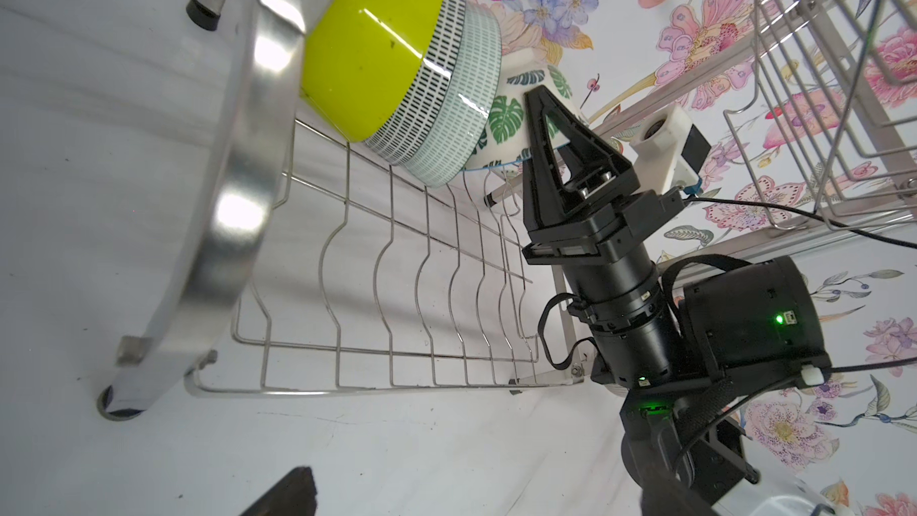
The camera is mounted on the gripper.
The way the leaf-print bowl at (502, 148) must go, vertically in the frame, to land at the lime green bowl at (368, 45) is up.
Increasing the gripper's distance from the leaf-print bowl at (502, 148) requires a lateral move to the left.
The correct sideways move for the gripper to avoid the lime green bowl at (368, 45) is to the right.
